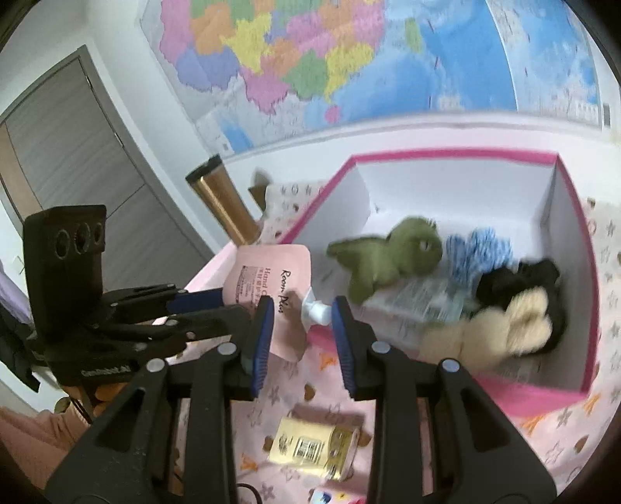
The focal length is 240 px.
How far back from the lens is the spot at pixel column 344, row 263? In centimetres, please. Tell me briefly. The spot at pixel column 344, row 263 sits 25.4 centimeters from the camera.
How far back from the lens is the spot at pixel column 455, row 243? In centimetres, please. Tell me briefly. The spot at pixel column 455, row 243 sits 20.9 centimeters from the camera.
How far back from the lens is the spot at pixel column 384, row 65? In centimetres, please. Tell me briefly. The spot at pixel column 384, row 65 sits 22.5 centimeters from the camera.
How far back from the lens is the spot at pixel column 279, row 130? In centimetres, please. Tell me briefly. The spot at pixel column 279, row 130 sits 43.8 centimeters from the camera.
